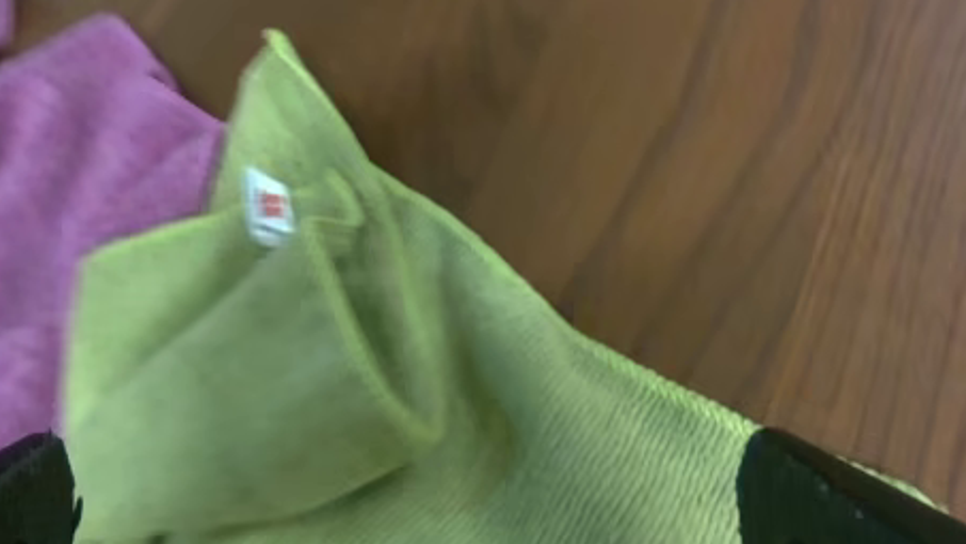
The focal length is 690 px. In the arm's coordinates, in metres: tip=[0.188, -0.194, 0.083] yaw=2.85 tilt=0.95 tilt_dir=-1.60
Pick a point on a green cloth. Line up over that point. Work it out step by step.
Green cloth: pixel (367, 449)
Going straight down, the gripper lands at: (520, 533)
Gap right in the picture ≈ -0.032 m
Gap up in the picture ≈ 0.017 m
Picture right, in the arm's axes = (cos(yaw), sin(yaw)) = (cos(2.85), sin(2.85)) = (-0.958, 0.287)
Picture up, in the arm's axes = (-sin(yaw), cos(yaw)) = (-0.287, -0.958)
Move = gap right × picture right + gap up × picture up = -0.032 × (-0.958, 0.287) + 0.017 × (-0.287, -0.958) = (0.026, -0.025) m
Target = tip + move = (0.188, -0.194) + (0.026, -0.025) = (0.214, -0.219) m
Distance to move = √(0.026² + (-0.025)²) = 0.036 m
Already lined up (within 0.02 m)? 0.036 ≥ 0.02, so no
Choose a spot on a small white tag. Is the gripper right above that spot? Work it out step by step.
Small white tag: pixel (267, 193)
Going straight down, the gripper lands at: (520, 533)
Gap right in the picture ≈ -0.066 m
Gap up in the picture ≈ 0.094 m
Picture right, in the arm's axes = (cos(yaw), sin(yaw)) = (cos(2.85), sin(2.85)) = (-0.958, 0.287)
Picture up, in the arm's axes = (-sin(yaw), cos(yaw)) = (-0.287, -0.958)
Move = gap right × picture right + gap up × picture up = -0.066 × (-0.958, 0.287) + 0.094 × (-0.287, -0.958) = (0.036, -0.109) m
Target = tip + move = (0.188, -0.194) + (0.036, -0.109) = (0.224, -0.303) m
Distance to move = √(0.036² + (-0.109)²) = 0.115 m
Lined up (within 0.02 m)? 0.115 ≥ 0.02, so no
